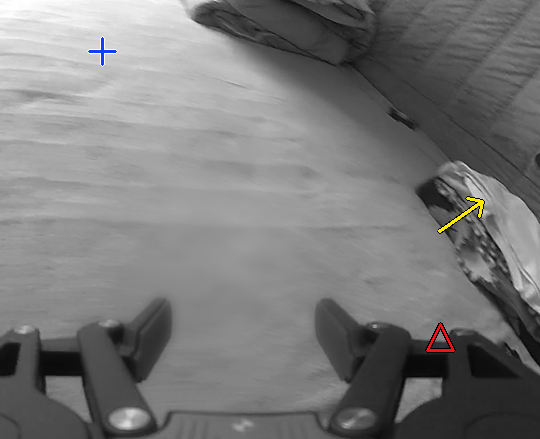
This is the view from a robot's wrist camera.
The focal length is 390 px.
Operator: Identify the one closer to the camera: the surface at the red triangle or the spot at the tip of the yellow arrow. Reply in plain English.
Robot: The surface at the red triangle is closer to the camera.
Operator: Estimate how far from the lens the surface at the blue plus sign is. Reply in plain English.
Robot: I'd say 58.6cm.
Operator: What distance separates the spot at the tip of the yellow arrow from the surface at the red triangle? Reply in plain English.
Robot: Somewhere around 25.8cm.
